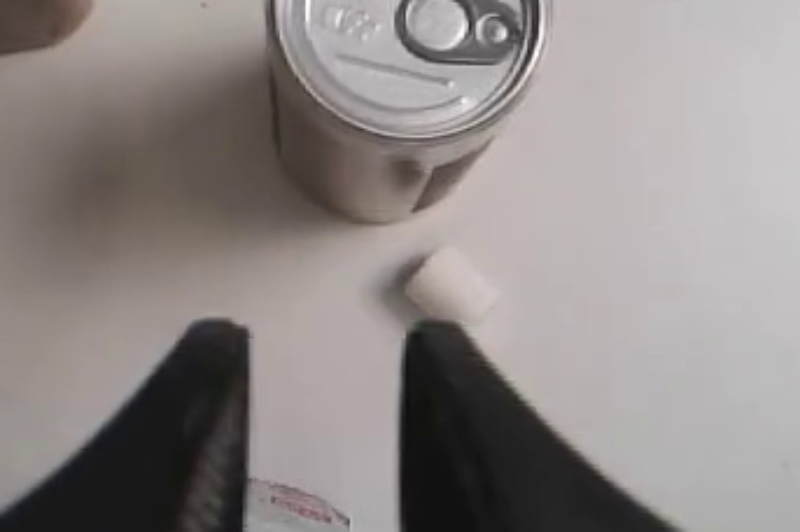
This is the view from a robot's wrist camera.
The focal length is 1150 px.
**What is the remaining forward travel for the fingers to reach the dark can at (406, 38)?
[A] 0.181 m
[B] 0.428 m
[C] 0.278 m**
A

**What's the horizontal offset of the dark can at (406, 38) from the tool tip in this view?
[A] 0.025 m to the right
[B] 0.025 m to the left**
A

